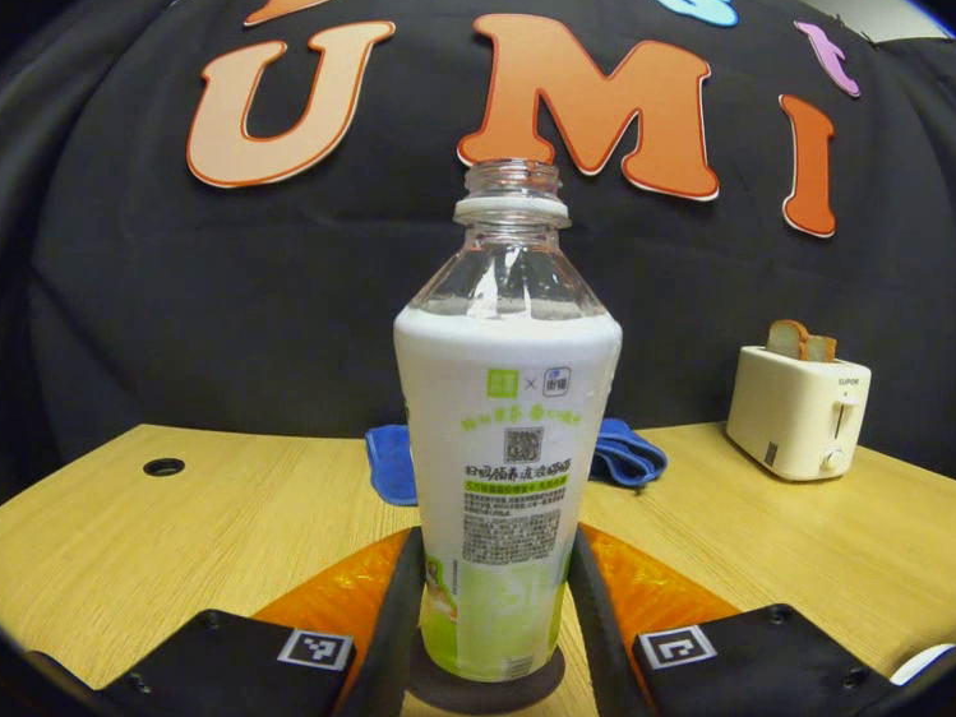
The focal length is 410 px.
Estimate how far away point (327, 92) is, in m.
0.391
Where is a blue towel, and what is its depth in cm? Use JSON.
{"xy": [629, 462], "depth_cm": 40.6}
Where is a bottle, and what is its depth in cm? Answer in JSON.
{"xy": [506, 328], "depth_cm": 7.8}
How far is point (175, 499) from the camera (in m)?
0.292
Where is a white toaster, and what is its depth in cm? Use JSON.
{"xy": [800, 398], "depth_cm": 37.8}
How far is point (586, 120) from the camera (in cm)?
42.7
